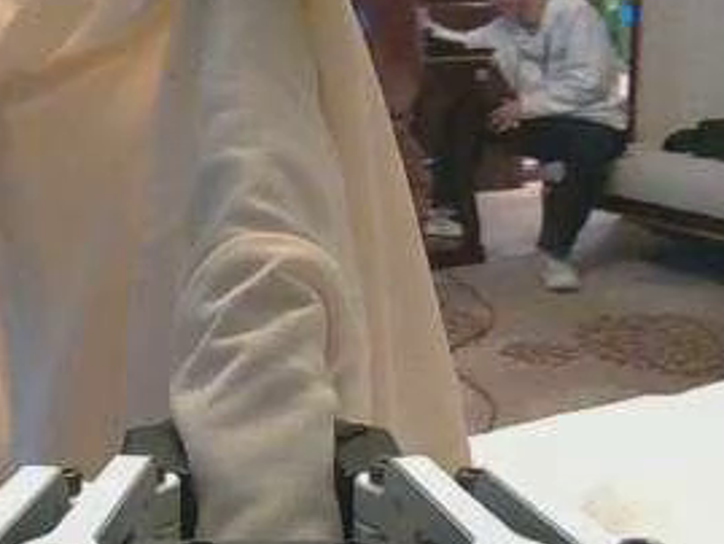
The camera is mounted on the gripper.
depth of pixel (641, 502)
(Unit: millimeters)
approx. 843 mm
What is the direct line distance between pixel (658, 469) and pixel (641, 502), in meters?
approx. 0.052 m
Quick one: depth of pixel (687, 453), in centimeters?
approx. 91.7 cm
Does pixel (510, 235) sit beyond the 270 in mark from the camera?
no
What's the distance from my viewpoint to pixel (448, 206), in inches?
approx. 164.5 in
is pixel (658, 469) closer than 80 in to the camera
yes
